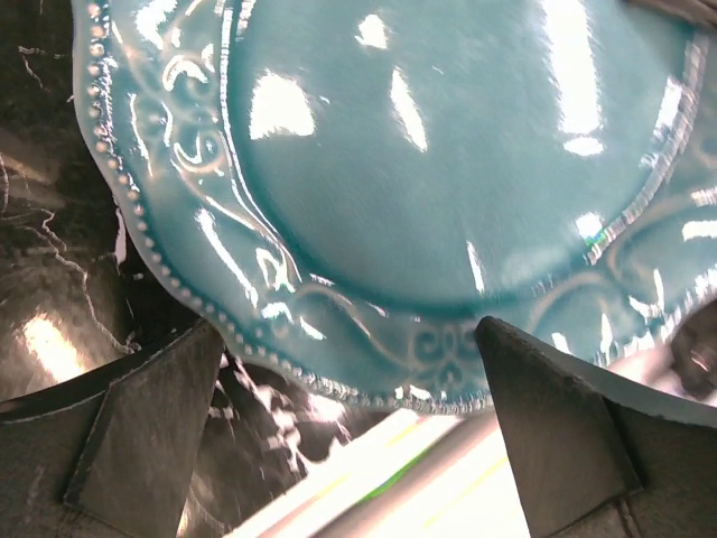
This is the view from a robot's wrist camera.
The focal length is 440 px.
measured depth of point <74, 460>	2.7 inches
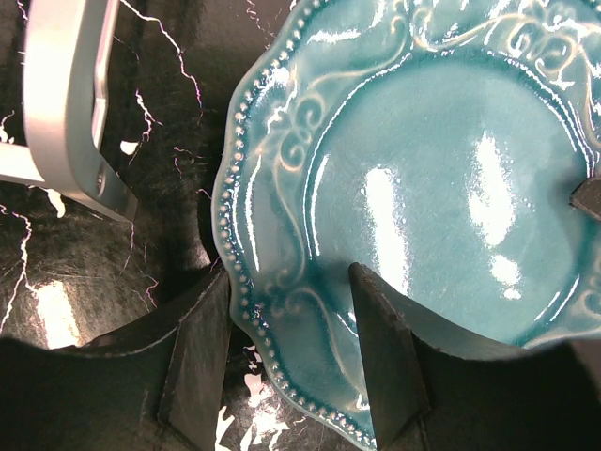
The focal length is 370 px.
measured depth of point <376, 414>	4.2 inches
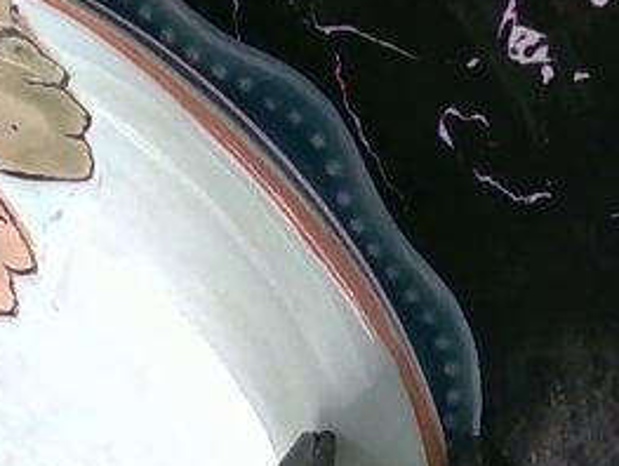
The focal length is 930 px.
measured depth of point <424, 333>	5.6 inches
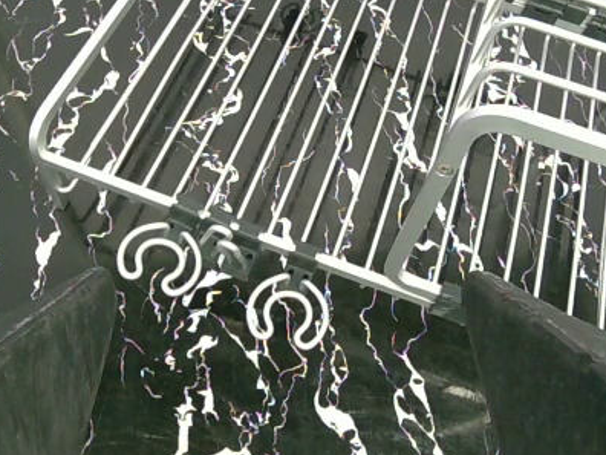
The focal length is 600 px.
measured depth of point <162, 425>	15.3 inches
